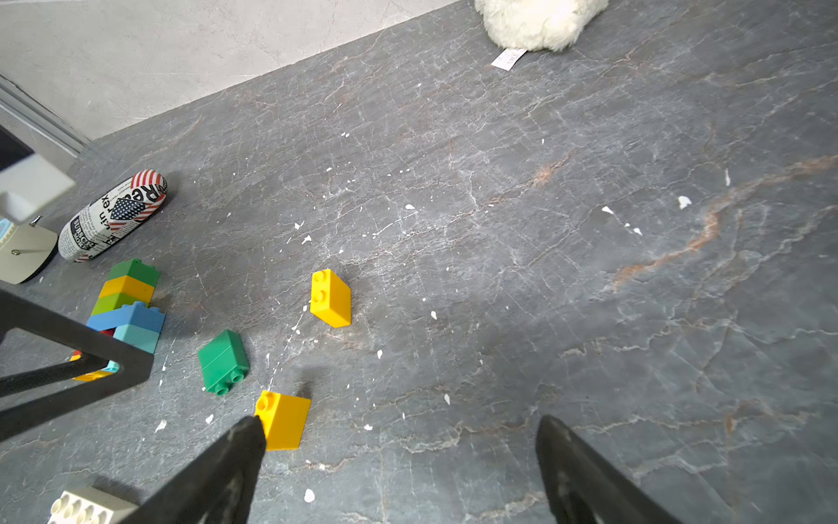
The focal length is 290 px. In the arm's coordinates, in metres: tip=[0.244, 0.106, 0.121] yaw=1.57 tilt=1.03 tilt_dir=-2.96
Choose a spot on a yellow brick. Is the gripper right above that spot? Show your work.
Yellow brick: pixel (330, 291)
Going straight down, the gripper lands at: (456, 439)
Gap right in the image ~ -0.082 m
Gap up in the image ~ 0.090 m
Image right, in the arm's axes = (cos(yaw), sin(yaw)) = (cos(1.57), sin(1.57)) = (0.001, 1.000)
Image up, in the arm's axes = (-sin(yaw), cos(yaw)) = (-1.000, 0.001)
Move = gap right * image right + gap up * image up = -0.082 * (0.001, 1.000) + 0.090 * (-1.000, 0.001) = (-0.090, -0.082) m
Target = tip + move = (0.244, 0.106) + (-0.090, -0.082) = (0.154, 0.024) m
Distance to move = sqrt((-0.090)**2 + (-0.082)**2) = 0.122 m
Lined up (within 0.02 m)? 0.122 >= 0.02, so no
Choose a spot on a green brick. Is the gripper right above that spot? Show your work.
Green brick: pixel (222, 357)
Going straight down, the gripper lands at: (456, 439)
Gap right in the image ~ -0.192 m
Gap up in the image ~ 0.057 m
Image right, in the arm's axes = (cos(yaw), sin(yaw)) = (cos(1.57), sin(1.57)) = (0.001, 1.000)
Image up, in the arm's axes = (-sin(yaw), cos(yaw)) = (-1.000, 0.001)
Move = gap right * image right + gap up * image up = -0.192 * (0.001, 1.000) + 0.057 * (-1.000, 0.001) = (-0.057, -0.192) m
Target = tip + move = (0.244, 0.106) + (-0.057, -0.192) = (0.187, -0.086) m
Distance to move = sqrt((-0.057)**2 + (-0.192)**2) = 0.200 m
Lined up (within 0.02 m)? 0.200 >= 0.02, so no
